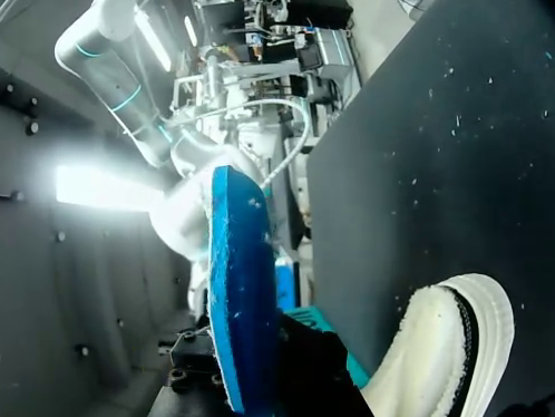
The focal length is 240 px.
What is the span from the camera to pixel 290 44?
201.7 centimetres

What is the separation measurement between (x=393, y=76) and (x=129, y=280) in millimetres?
3813

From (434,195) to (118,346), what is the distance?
3806 mm

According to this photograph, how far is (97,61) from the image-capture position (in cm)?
32.5

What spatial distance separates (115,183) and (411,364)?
9.025 ft

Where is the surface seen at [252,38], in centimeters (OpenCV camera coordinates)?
(-19.6, -164.9, 183.3)

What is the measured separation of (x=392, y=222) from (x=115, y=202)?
267.0cm

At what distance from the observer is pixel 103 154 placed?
2310 millimetres

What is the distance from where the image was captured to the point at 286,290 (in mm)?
1443

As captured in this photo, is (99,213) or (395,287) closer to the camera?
(395,287)

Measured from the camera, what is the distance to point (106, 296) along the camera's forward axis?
7.788 feet

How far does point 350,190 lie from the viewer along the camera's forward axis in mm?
357

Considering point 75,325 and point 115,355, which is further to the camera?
point 115,355

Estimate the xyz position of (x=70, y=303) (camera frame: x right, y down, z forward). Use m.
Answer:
(-2.339, 1.037, 1.734)

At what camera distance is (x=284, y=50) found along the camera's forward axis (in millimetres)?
2032

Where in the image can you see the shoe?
(446, 358)

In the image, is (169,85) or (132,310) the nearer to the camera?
(132,310)

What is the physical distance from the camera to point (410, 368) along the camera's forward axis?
0.108m
